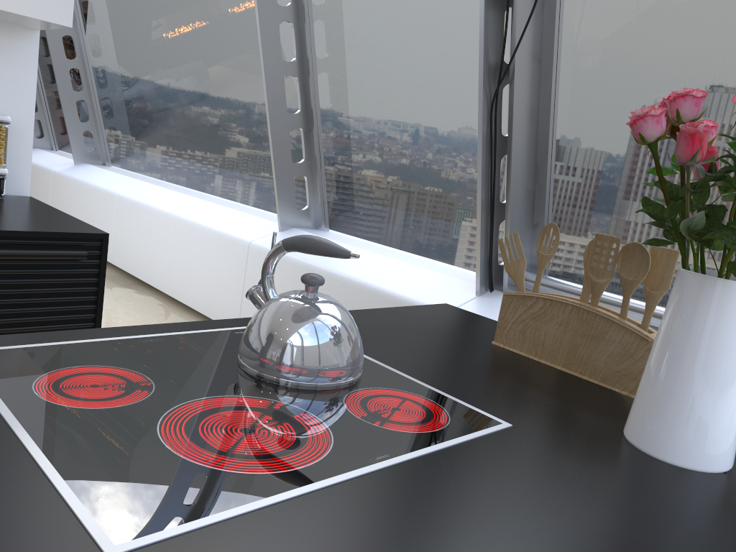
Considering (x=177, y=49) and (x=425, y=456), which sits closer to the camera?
(x=425, y=456)

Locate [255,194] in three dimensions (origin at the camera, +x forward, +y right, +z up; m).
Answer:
(4.62, -0.82, 0.59)

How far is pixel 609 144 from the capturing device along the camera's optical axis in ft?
8.37

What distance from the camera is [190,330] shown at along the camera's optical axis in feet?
4.02

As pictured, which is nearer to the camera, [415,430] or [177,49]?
[415,430]

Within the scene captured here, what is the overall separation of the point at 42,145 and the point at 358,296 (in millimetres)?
6009

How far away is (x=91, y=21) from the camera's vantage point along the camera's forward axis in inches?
229

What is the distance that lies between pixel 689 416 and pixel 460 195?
2.34 meters

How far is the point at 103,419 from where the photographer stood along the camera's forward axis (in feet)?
2.64

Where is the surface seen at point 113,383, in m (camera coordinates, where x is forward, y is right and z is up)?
(0.92, -0.37, -0.15)

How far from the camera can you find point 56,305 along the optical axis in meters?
2.05

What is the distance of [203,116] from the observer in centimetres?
484

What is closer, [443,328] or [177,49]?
[443,328]

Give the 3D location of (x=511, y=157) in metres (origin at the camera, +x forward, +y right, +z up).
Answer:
(2.66, 0.60, 0.50)

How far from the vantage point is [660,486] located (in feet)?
2.88

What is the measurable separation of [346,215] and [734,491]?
3.16 m

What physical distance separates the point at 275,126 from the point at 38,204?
1.58m

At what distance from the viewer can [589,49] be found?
2.50 metres

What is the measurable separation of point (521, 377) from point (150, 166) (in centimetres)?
521

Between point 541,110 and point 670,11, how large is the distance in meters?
0.61

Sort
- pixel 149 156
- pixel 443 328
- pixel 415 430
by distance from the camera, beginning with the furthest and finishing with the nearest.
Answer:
pixel 149 156
pixel 443 328
pixel 415 430

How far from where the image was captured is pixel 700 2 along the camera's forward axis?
2.17 m

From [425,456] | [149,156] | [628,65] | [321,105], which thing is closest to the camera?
[425,456]
